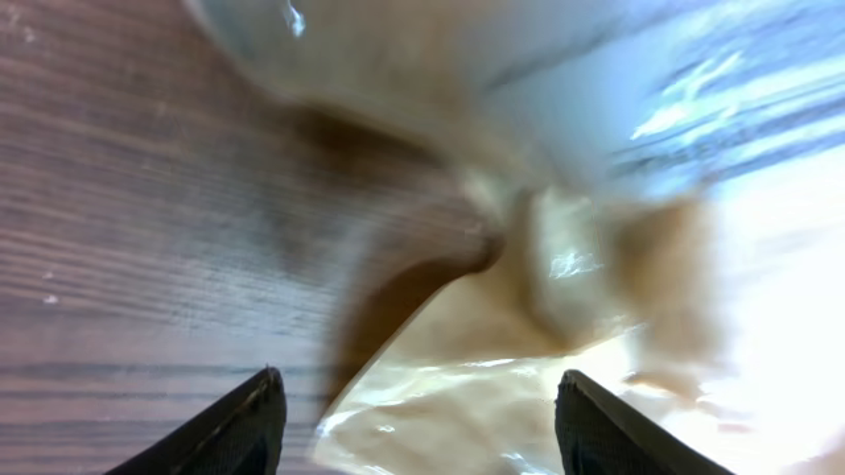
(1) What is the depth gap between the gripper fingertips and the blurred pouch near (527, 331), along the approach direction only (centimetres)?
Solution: 3.6 centimetres
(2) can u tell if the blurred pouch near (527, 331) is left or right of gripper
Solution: right
